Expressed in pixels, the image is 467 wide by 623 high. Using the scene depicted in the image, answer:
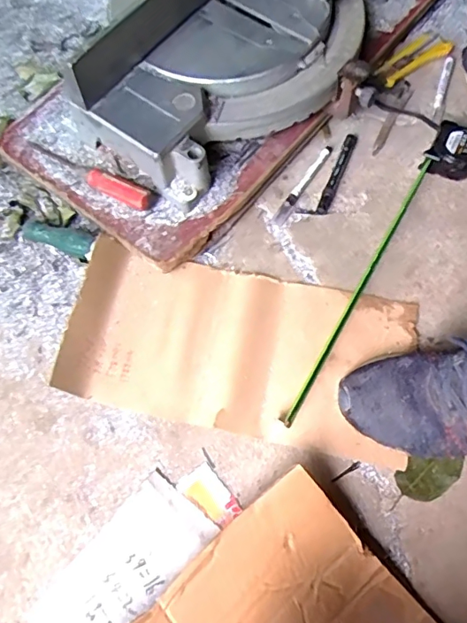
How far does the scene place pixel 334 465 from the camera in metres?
0.546

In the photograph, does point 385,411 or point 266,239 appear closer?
point 385,411

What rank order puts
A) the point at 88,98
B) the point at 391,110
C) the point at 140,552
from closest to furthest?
the point at 140,552
the point at 88,98
the point at 391,110

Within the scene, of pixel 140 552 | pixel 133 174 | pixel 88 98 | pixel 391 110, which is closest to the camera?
pixel 140 552

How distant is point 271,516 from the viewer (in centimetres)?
48.6

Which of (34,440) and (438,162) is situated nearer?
(34,440)

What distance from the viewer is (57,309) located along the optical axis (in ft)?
2.000

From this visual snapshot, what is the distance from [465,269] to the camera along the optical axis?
0.625 m

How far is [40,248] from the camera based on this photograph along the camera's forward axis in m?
0.632

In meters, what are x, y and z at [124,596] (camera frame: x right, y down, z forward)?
(-0.105, 0.274, 0.499)

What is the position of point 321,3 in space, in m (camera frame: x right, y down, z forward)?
(0.111, -0.388, 0.643)

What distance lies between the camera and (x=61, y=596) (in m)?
0.496

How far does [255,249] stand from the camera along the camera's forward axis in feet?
2.104

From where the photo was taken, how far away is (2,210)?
65.0 centimetres

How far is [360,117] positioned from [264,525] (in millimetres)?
540

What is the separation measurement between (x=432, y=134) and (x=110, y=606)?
0.689m

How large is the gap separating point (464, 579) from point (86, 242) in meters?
0.534

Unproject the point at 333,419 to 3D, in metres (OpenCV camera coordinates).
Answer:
(0.108, 0.117, 0.556)

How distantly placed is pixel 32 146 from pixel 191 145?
0.229 meters

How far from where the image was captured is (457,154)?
0.645m

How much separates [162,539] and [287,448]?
0.157 m

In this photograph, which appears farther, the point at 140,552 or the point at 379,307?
the point at 379,307

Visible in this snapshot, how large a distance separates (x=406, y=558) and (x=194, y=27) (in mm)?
651
